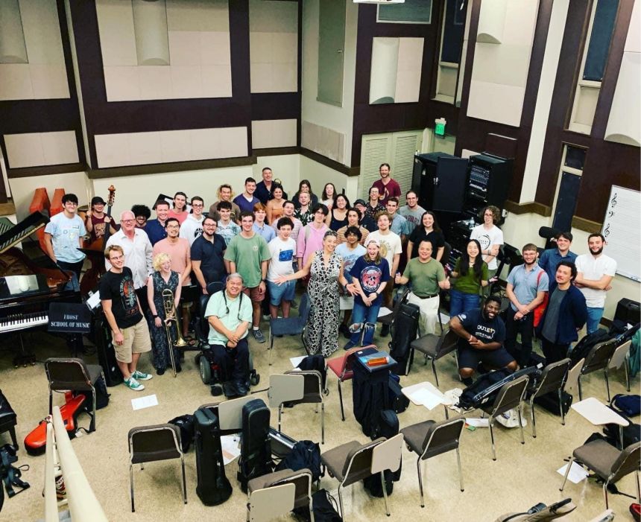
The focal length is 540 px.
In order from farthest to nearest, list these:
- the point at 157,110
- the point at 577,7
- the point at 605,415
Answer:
the point at 157,110, the point at 577,7, the point at 605,415

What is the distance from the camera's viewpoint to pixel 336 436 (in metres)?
5.37

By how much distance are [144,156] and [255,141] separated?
2.46m

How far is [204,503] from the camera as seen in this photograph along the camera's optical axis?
4.54 m

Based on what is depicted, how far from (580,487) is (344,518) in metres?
2.19

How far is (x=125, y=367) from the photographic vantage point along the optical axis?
591 cm

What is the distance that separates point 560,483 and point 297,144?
832 centimetres

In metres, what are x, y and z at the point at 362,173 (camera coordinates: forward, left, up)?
(10.10, -0.79, 1.65)

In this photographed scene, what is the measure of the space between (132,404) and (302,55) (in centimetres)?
778

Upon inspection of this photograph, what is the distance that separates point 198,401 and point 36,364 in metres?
2.08

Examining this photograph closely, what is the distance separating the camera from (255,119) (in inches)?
426

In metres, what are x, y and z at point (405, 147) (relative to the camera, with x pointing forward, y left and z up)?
(10.44, -1.64, 2.19)

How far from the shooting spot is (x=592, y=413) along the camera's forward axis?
15.6ft

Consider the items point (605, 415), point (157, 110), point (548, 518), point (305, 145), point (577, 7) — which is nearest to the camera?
point (548, 518)

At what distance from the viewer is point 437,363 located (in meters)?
6.70

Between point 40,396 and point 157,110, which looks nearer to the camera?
point 40,396

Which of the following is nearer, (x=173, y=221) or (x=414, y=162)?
(x=173, y=221)

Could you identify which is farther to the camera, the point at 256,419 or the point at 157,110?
the point at 157,110

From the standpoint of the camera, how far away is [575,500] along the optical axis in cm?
474

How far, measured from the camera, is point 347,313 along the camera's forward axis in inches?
284

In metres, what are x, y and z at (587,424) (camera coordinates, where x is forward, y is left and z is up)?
(5.70, -2.82, -1.72)

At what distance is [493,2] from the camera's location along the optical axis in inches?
314

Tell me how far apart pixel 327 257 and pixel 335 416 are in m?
1.83
